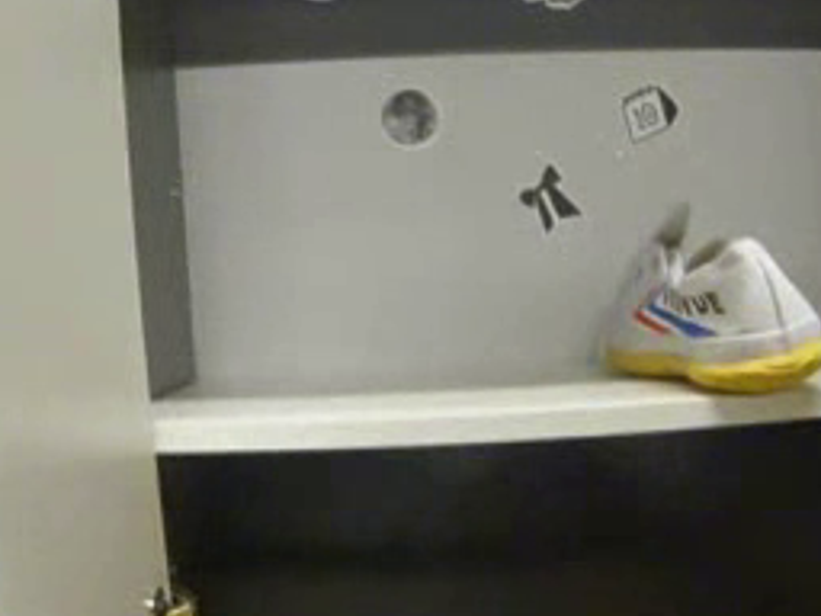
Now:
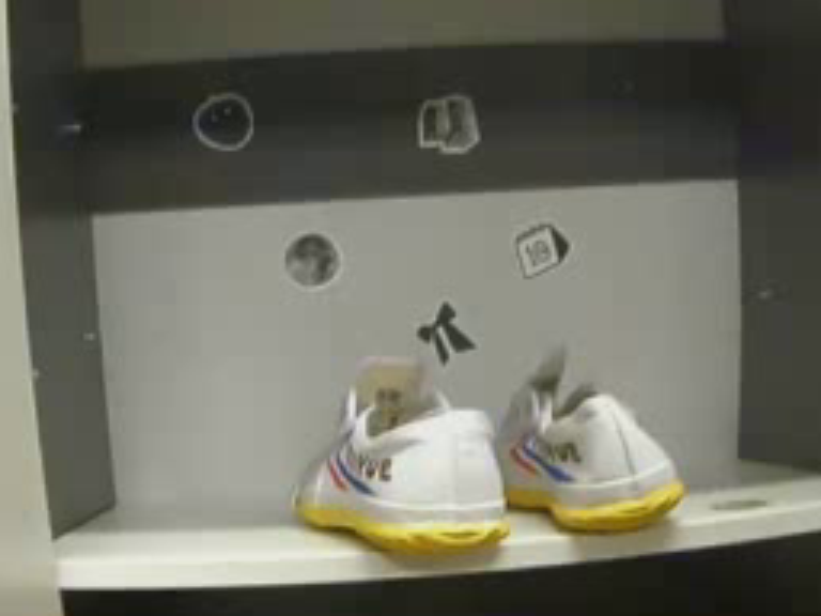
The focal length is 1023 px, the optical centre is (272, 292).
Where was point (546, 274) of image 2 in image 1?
[654, 139]
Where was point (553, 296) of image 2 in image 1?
[661, 163]
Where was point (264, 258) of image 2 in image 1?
[360, 114]
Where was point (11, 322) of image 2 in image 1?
[112, 151]
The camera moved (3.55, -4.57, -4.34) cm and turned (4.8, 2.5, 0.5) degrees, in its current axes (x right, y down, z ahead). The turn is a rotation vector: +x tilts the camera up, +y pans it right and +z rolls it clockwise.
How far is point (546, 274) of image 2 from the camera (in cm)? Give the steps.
Match in image 1: (654, 139)
Lens distortion: too large to triangulate
Depth ≈ 74.0 cm
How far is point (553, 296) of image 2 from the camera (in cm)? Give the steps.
Match in image 1: (661, 163)
Lens distortion: too large to triangulate
Depth ≈ 74.2 cm
